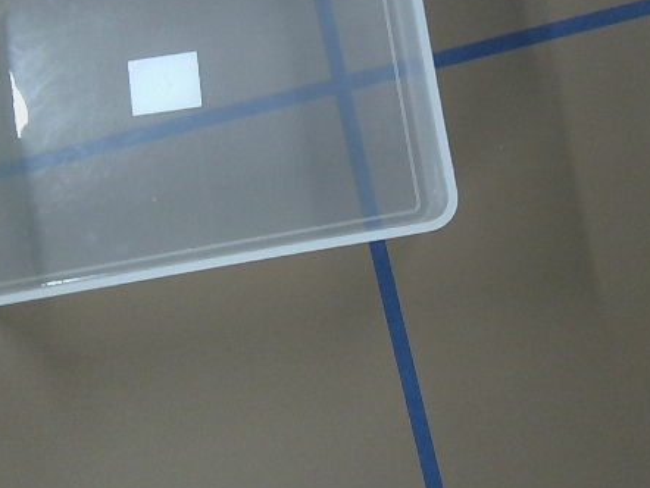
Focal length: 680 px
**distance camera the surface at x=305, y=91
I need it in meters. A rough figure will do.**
0.44 m

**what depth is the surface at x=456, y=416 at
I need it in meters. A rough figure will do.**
0.43 m

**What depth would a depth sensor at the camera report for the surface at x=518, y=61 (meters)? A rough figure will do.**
0.46 m

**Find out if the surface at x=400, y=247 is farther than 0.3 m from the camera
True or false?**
true

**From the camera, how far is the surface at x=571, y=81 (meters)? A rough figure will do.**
0.45 m

